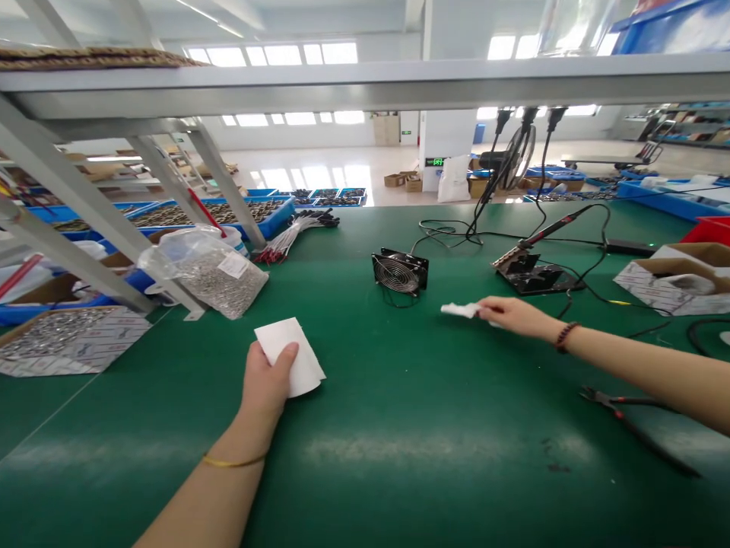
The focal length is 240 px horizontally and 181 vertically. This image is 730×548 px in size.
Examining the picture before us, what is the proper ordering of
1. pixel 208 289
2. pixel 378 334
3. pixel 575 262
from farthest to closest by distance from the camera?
pixel 575 262, pixel 208 289, pixel 378 334

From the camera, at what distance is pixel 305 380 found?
1.192ft

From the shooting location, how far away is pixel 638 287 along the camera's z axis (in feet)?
1.508

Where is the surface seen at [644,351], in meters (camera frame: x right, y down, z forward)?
(0.323, 0.119, 0.249)

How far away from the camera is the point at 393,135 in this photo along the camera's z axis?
741.6 cm

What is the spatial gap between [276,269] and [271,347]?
15.03 inches

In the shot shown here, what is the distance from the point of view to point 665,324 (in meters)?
0.382

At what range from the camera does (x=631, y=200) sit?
2.913 feet

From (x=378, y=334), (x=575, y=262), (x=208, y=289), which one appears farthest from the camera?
(x=575, y=262)

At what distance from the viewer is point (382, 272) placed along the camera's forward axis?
1.798 ft

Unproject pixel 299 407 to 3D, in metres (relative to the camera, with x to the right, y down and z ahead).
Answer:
(-0.089, 0.247, 0.361)

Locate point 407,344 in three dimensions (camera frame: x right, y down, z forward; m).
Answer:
(0.077, 0.169, 0.438)

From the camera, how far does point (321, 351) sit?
1.474ft

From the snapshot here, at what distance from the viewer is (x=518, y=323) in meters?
0.341

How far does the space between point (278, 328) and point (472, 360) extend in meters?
0.319

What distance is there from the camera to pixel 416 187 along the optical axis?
138.68 inches

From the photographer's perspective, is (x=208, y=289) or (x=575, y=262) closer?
(x=208, y=289)

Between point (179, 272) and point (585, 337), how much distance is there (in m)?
0.651

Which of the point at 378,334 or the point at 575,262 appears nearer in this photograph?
the point at 378,334

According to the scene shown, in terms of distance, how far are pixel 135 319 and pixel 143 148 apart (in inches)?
19.92

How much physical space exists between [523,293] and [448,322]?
0.190 meters

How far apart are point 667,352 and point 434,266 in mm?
492
